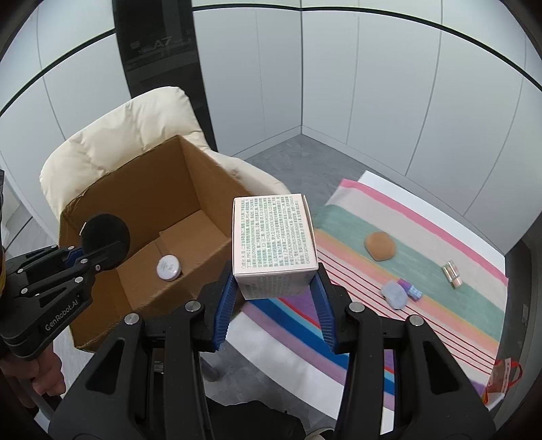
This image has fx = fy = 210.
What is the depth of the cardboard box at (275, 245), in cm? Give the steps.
Real size ~ 4.2 cm
Opposite edges: (232, 249), (314, 243)
Size in the image = sqrt((314 - 232)**2 + (249 - 243)**2) = 82 px
Depth = focal length * real size / size in the image = 210 * 4.2 / 82 = 10.8 cm
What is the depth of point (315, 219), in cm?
45.2
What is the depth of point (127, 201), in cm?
35.3
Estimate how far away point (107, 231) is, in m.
0.14
